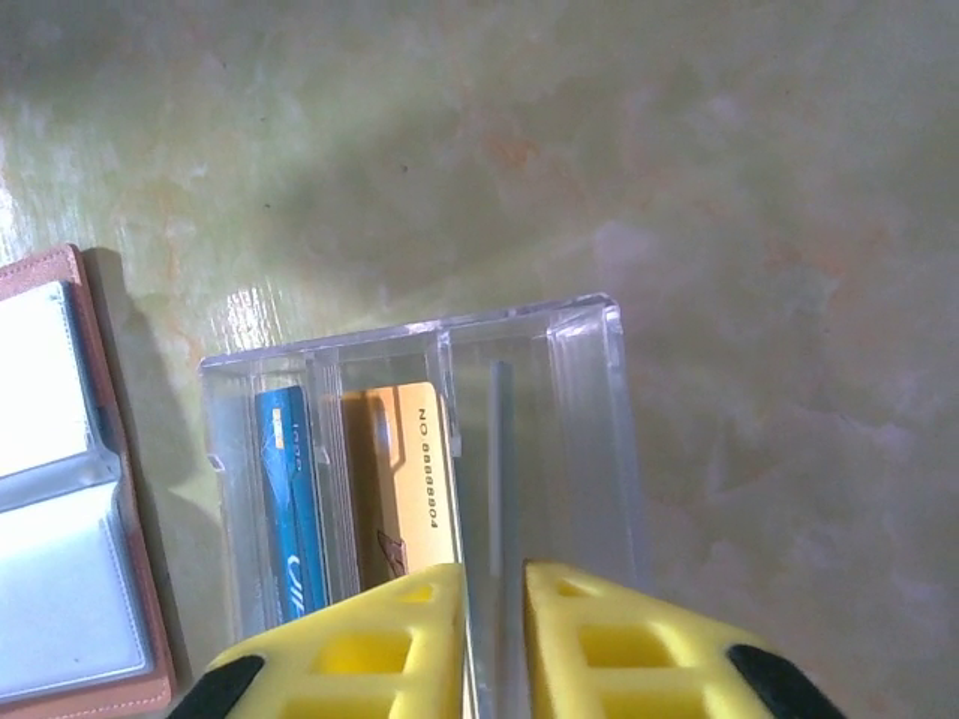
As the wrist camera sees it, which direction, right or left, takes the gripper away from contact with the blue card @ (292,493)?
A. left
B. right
B. right
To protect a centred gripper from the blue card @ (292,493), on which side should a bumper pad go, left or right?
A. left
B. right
A. left
